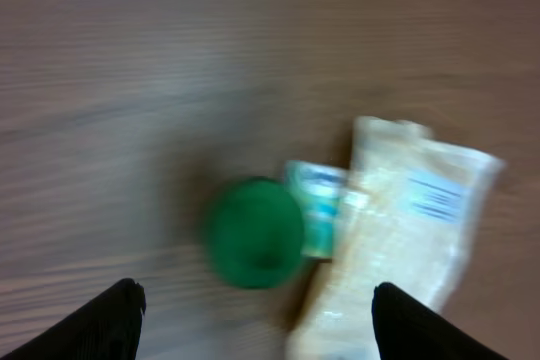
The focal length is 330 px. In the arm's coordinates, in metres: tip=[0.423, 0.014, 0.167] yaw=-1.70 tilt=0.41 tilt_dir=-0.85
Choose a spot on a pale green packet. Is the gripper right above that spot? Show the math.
Pale green packet: pixel (315, 181)
Spot straight below the gripper: (220, 221)
Offset right in the picture ≈ 0.081 m
Offset up in the picture ≈ 0.014 m
Picture right, in the arm's axes = (cos(yaw), sin(yaw)) = (cos(-1.70), sin(-1.70)) = (-0.129, -0.992)
Picture up, in the arm's axes = (-sin(yaw), cos(yaw)) = (0.992, -0.129)
Move = offset right × picture right + offset up × picture up = 0.081 × (-0.129, -0.992) + 0.014 × (0.992, -0.129) = (0.003, -0.082) m
Target = tip + move = (0.423, 0.014) + (0.003, -0.082) = (0.426, -0.068) m
Distance to move = √(0.003² + (-0.082)²) = 0.082 m
Lined up (within 0.02 m)? 0.082 ≥ 0.02, so no
